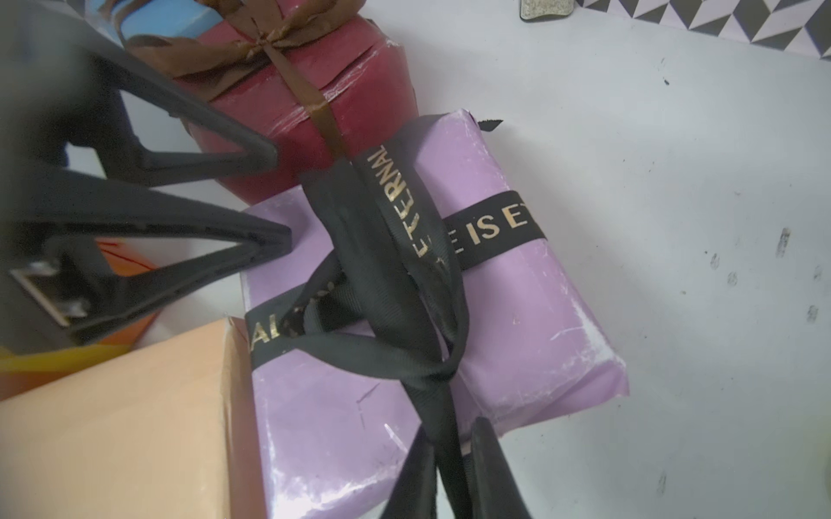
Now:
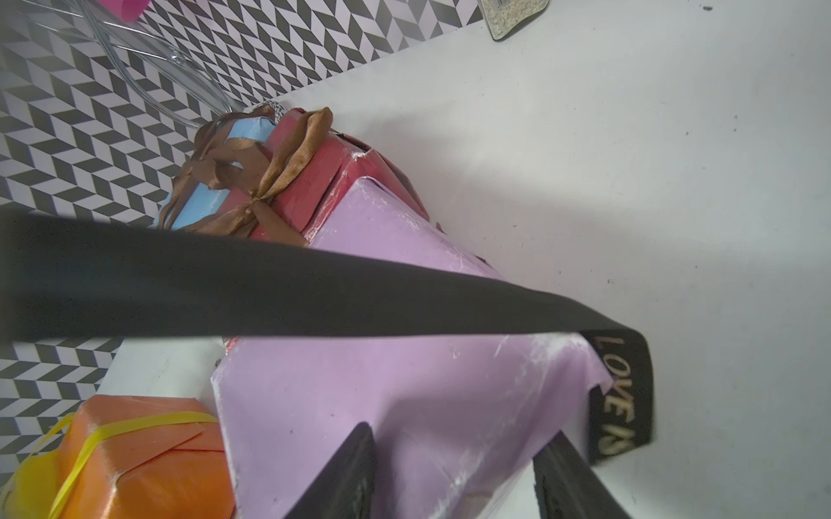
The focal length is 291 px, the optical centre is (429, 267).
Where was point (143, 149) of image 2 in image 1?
out of view
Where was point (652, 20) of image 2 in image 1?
[633, 67]
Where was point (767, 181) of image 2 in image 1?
[650, 205]
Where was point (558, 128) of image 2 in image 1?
[543, 115]
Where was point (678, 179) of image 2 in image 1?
[604, 184]
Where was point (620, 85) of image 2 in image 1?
[595, 104]
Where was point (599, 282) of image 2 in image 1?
hidden
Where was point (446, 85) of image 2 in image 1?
[468, 36]
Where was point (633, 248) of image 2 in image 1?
[560, 217]
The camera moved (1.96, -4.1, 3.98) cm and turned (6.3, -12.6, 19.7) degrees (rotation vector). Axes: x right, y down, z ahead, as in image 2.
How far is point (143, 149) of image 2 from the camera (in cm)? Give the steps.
Same point in image 1: out of view, so can't triangulate
Depth ≈ 51.7 cm
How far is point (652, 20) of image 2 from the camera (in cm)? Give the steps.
Same point in image 1: (633, 67)
Lens distortion: small, but non-square pixels can throw off triangulation
Depth ≈ 20.3 cm
